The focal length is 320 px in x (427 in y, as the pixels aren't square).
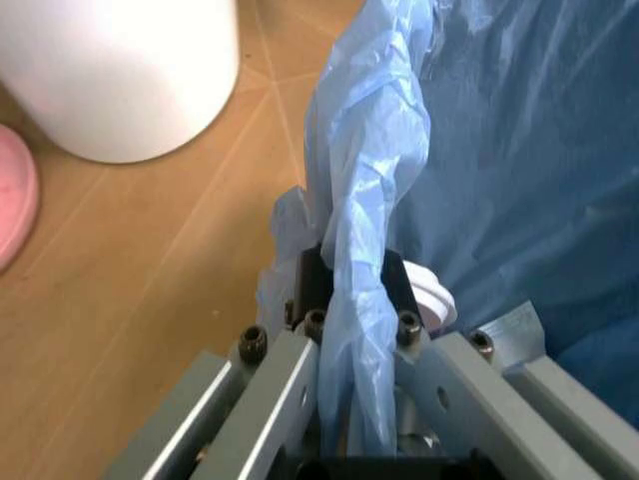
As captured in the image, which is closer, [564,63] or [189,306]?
[564,63]

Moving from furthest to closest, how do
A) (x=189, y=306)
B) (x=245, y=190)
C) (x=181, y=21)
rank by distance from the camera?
1. (x=245, y=190)
2. (x=189, y=306)
3. (x=181, y=21)

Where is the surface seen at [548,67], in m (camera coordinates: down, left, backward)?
(-0.071, -0.126, -0.173)

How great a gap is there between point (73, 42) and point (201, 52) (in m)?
0.143

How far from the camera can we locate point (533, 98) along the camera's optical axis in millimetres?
183

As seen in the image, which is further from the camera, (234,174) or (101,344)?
(234,174)

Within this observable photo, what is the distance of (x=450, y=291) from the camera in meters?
0.240

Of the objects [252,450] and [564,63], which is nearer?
[252,450]

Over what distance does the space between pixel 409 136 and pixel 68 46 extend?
0.402 metres

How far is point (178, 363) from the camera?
1.326ft

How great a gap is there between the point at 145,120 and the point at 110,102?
0.044 m

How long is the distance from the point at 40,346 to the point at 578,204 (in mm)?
552

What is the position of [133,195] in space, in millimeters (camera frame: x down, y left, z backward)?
(-51, 273, -472)

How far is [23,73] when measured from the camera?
0.374 meters

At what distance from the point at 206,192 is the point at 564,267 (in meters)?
0.440

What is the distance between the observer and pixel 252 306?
0.440 metres

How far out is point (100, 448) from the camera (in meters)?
0.365

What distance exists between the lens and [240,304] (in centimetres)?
43.9

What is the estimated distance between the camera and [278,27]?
0.622 metres

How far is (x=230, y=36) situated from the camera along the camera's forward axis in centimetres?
47.7

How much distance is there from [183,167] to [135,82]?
121 mm

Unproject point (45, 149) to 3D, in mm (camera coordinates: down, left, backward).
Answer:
(-104, 410, -477)

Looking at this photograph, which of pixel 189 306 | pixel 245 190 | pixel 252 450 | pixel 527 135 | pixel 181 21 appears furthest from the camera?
pixel 245 190
